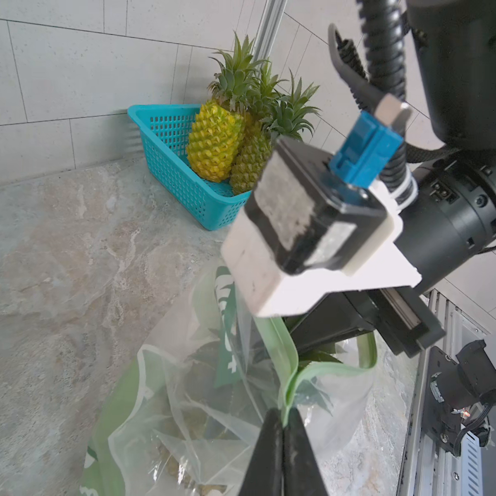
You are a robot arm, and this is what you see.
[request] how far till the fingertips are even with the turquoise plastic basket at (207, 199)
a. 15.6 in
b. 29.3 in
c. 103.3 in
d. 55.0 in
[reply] a
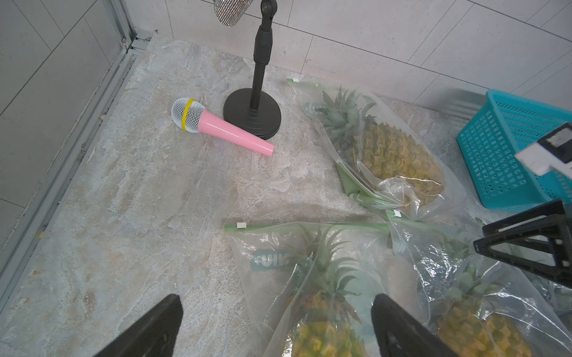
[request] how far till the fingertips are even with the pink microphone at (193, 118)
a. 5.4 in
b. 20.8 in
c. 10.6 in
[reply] c
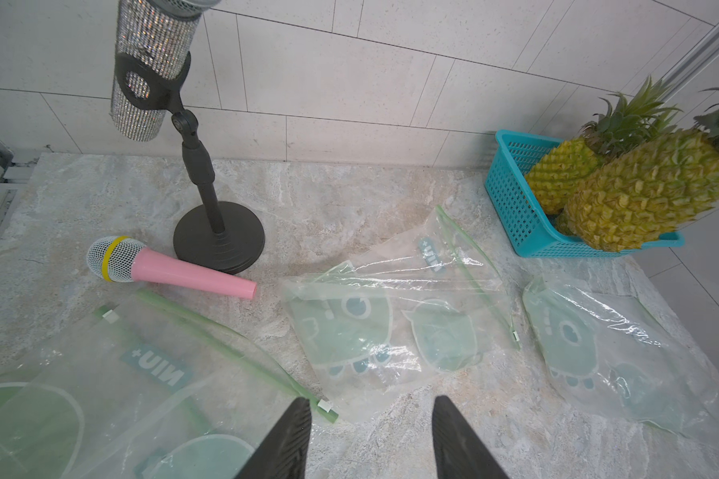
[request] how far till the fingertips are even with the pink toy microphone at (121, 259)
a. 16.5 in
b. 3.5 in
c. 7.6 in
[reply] c
